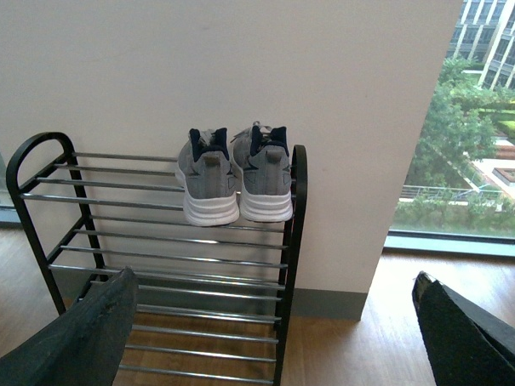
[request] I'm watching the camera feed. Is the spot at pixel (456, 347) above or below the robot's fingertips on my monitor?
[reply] Below.
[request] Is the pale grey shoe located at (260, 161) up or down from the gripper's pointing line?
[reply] down
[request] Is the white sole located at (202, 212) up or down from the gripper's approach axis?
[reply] down
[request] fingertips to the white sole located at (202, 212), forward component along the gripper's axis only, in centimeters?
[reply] 35.3
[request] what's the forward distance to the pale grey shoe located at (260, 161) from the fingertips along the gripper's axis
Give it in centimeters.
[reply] 36.1
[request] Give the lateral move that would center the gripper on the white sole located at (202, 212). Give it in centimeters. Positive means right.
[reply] -6.7
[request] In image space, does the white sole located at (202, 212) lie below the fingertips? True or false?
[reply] False.
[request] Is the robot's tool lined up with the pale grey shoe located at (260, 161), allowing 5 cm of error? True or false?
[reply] False.
